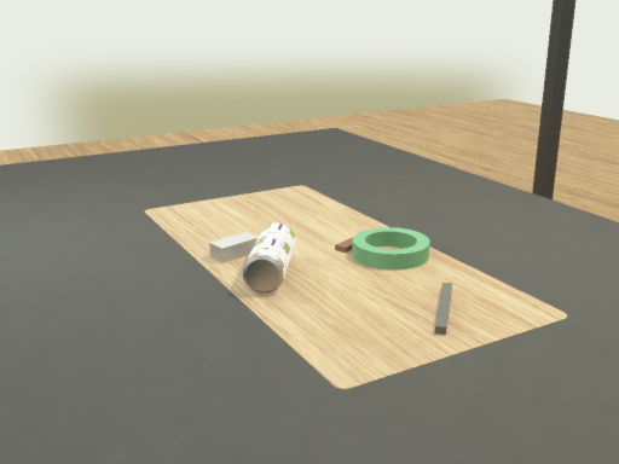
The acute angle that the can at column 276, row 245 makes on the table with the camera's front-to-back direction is 6 deg.
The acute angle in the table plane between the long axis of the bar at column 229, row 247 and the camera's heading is 48 deg.
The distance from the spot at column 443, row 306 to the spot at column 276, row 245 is 23.1 cm.
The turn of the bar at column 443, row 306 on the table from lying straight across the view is 76 deg.
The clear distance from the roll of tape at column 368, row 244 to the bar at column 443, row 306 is 7.6 cm.
